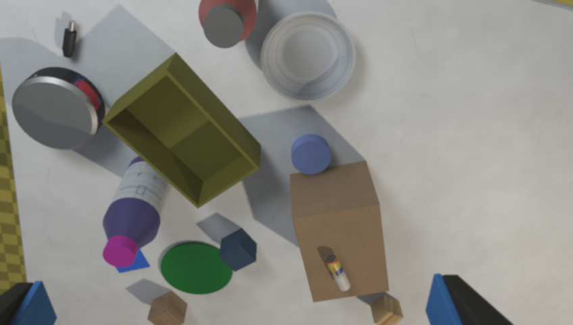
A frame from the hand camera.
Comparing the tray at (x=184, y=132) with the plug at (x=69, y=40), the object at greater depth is the tray.
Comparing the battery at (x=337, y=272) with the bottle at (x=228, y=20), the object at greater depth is the battery.
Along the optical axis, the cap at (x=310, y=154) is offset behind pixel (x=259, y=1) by 0.079 m.
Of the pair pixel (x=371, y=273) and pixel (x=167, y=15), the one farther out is pixel (x=371, y=273).
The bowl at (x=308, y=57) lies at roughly 0.466 m from the camera.
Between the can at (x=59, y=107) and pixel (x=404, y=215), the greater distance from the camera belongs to pixel (x=404, y=215).
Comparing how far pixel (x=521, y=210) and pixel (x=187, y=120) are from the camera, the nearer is pixel (x=187, y=120).
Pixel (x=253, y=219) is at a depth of 0.590 m.
